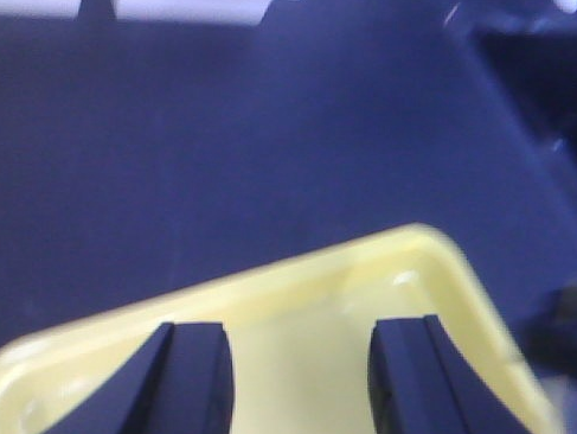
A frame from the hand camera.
depth from camera for pixel 558,229
(in centimeters) No need to be exact. Write numbers in words.
fifty-seven centimetres
depth from camera for pixel 353,339
(in centimeters) No need to be exact. Write numbers in words.
forty-one centimetres
depth from camera for pixel 55,6
(in centimeters) No need to be exact. Write numbers in words.
forty-six centimetres
depth from camera for pixel 87,246
(in centimeters) No need to be exact. Write numbers in words.
thirty-seven centimetres
depth from camera for pixel 351,329
(in centimeters) No need to be exact. Write numbers in words.
forty-two centimetres
depth from camera for pixel 534,423
(in centimeters) No need to be exact. Write numbers in words.
forty centimetres
So how far away from us is pixel 455,4 in this picture (centimeters)? No need to be exact. Write numbers in words.
seventy-two centimetres
How far do you reckon pixel 55,6 is from pixel 353,339 (centimeters)? No need to be exact. Write numbers in words.
thirty-four centimetres
